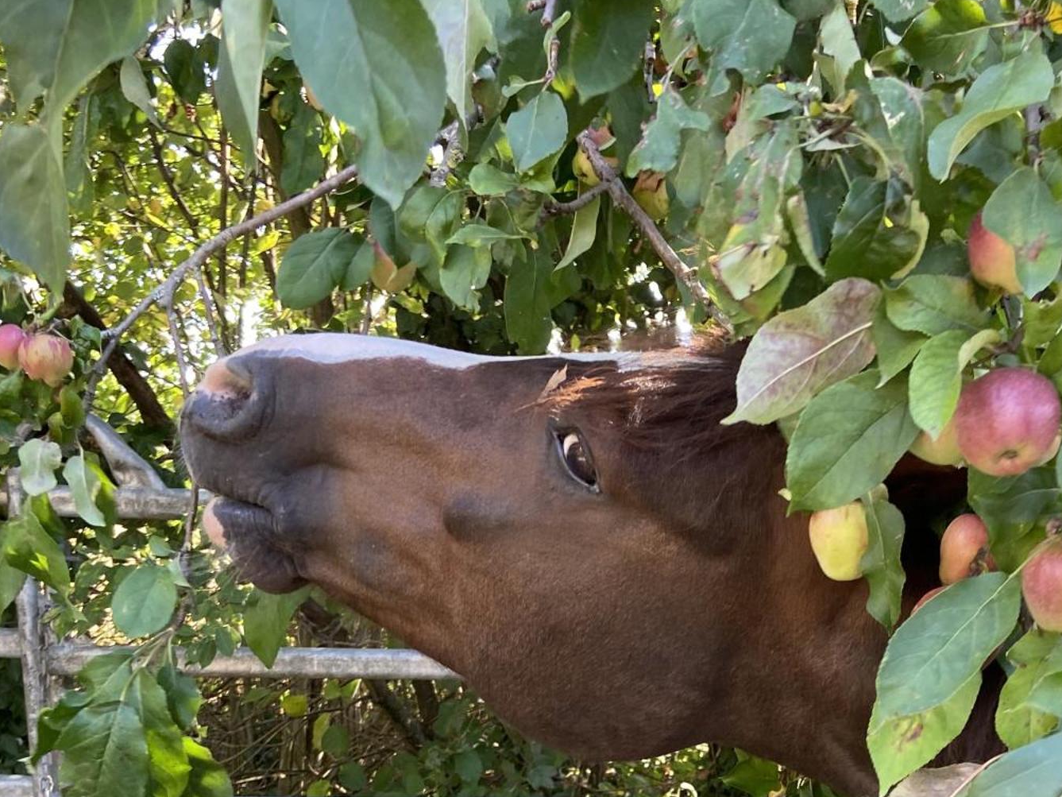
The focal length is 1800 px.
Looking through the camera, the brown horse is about one hundred fifty-five centimetres away.
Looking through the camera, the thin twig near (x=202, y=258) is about one hundred sixty-six centimetres away.
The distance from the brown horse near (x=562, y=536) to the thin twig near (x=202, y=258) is forty-four centimetres.
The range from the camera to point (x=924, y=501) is one hundred forty-five centimetres.
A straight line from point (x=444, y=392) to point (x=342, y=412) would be nine centimetres long.
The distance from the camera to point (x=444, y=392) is one hundred sixty centimetres.
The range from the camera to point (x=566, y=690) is one hundred fifty-nine centimetres.
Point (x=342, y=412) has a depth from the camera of one hundred fifty-eight centimetres.
